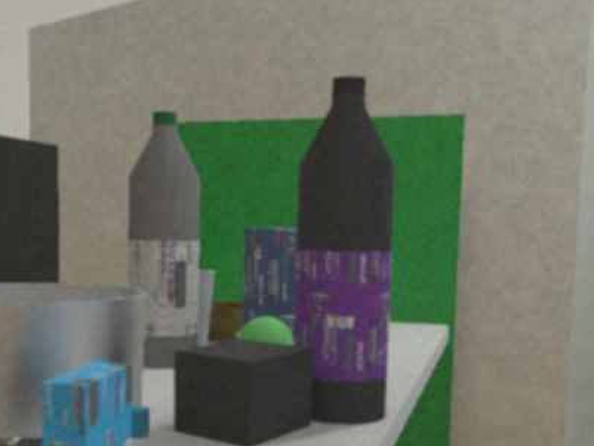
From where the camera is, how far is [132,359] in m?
0.66

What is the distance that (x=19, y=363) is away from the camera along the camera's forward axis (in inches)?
23.18

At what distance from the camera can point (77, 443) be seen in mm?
445

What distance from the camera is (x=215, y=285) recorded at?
5.138 feet

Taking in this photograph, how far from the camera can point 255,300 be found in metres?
1.03

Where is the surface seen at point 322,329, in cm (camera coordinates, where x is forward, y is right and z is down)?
(71.2, 2.3, 9.5)

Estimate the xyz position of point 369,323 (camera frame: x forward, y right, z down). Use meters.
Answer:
(0.714, 0.064, 0.090)

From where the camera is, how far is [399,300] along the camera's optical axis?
1477mm

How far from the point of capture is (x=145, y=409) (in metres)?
0.64

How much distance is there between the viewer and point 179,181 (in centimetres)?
95.0

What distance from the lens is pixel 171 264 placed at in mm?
945

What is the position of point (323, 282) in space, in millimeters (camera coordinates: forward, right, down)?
(712, 24, 53)
